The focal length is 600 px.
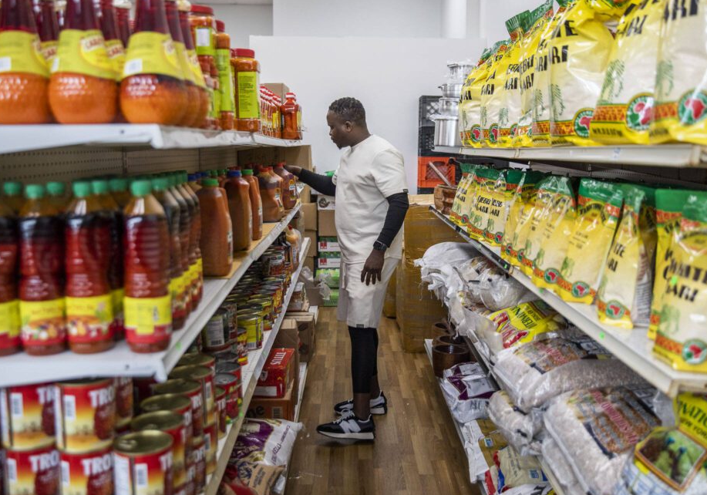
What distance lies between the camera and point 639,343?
135 cm

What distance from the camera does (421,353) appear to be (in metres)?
4.79

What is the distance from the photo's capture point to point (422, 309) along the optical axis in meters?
4.75

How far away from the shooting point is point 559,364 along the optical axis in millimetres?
2001

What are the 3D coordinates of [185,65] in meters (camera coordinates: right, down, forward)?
(-0.37, -0.40, 1.30)

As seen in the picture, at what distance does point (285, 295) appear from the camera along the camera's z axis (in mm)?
3554

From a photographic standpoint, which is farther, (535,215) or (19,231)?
(535,215)

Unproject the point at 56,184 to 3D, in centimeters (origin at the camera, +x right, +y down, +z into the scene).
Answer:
(-61, -13, 122)

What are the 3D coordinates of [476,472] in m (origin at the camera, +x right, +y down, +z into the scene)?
(0.54, 0.99, 2.64)

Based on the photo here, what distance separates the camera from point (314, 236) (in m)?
6.24

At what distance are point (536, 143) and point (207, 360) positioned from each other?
53.6 inches

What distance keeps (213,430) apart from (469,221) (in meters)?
1.90

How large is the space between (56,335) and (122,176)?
43cm

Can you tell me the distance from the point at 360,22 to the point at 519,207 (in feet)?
22.2

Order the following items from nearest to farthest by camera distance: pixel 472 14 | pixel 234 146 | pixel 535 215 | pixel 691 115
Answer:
1. pixel 691 115
2. pixel 535 215
3. pixel 234 146
4. pixel 472 14

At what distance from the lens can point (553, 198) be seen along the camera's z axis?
205 centimetres

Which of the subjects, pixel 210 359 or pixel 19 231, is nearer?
pixel 19 231

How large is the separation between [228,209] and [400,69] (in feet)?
16.8

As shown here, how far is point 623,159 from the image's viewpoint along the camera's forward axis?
4.51 ft

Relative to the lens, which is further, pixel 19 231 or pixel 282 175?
pixel 282 175

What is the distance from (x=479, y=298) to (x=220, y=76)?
1620 mm

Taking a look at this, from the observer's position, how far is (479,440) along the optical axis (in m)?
2.85

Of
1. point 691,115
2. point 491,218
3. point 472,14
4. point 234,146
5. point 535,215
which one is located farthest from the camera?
point 472,14
